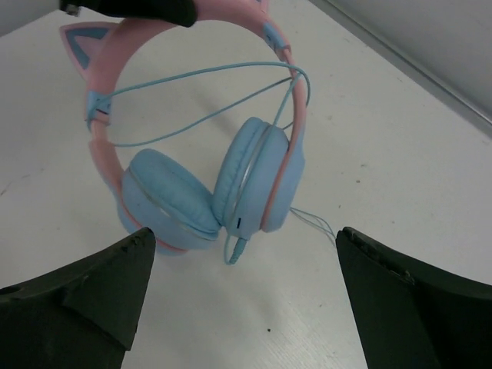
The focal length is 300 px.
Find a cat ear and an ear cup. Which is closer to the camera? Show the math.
Cat ear: at (84, 38), depth ~ 23.1 cm
Ear cup: at (164, 197), depth ~ 20.3 cm
Compare the depths: 20.3 < 23.1
Closer: ear cup
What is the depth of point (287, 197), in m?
0.210
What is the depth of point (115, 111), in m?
0.448
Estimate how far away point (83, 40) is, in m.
0.231
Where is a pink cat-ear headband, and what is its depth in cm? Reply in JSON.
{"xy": [101, 48], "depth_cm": 23.3}
